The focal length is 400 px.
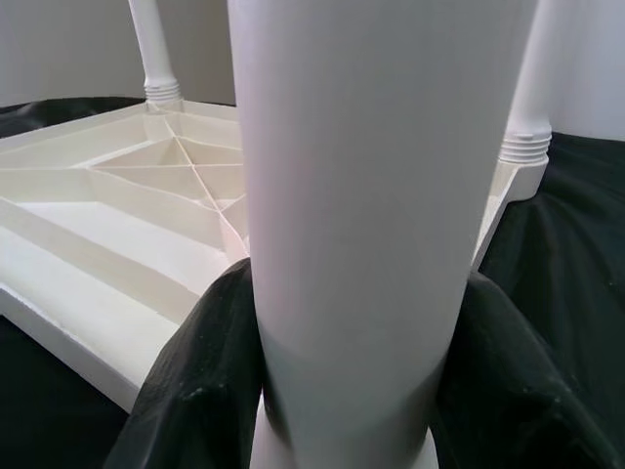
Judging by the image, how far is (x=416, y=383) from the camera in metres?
0.06

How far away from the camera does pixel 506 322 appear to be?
0.06 meters

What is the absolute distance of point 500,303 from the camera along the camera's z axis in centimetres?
6.5

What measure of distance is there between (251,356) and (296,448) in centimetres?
2.3

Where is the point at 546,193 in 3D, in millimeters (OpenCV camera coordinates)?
(257, -40, 432)

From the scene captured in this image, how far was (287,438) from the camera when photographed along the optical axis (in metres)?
0.07

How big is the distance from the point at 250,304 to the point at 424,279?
1.15 inches

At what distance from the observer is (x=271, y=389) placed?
7.1 centimetres

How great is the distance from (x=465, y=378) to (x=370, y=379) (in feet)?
0.05

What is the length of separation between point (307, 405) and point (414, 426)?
2.0cm

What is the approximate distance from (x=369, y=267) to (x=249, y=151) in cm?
2.4

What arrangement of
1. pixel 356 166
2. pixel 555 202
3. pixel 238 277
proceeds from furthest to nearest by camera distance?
pixel 555 202 → pixel 238 277 → pixel 356 166

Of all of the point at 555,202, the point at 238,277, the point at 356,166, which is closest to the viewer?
the point at 356,166

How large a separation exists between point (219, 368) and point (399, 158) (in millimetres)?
39

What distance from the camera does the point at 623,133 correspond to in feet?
1.31

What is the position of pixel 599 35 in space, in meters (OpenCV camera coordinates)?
(0.274, -0.187, 0.377)

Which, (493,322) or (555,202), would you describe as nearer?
(493,322)

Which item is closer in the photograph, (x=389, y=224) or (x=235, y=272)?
(x=389, y=224)

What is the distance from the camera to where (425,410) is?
0.229ft

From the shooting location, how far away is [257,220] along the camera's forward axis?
0.196 feet

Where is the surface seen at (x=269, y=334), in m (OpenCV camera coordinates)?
(-0.007, 0.017, 0.065)

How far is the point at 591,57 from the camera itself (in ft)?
1.27
